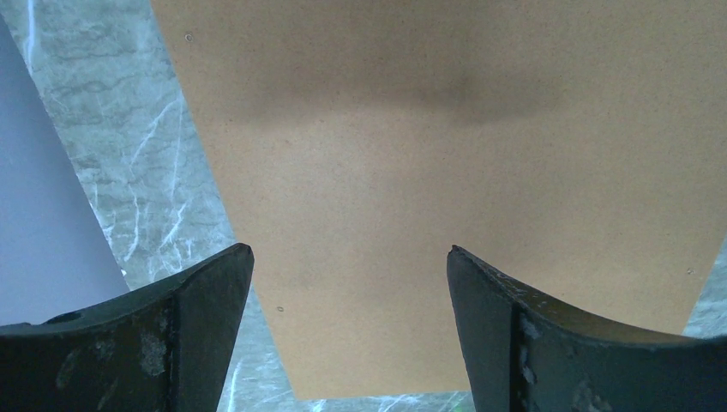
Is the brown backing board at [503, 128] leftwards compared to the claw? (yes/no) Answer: No.
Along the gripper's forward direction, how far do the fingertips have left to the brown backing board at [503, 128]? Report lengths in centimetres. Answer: 7.9 cm.
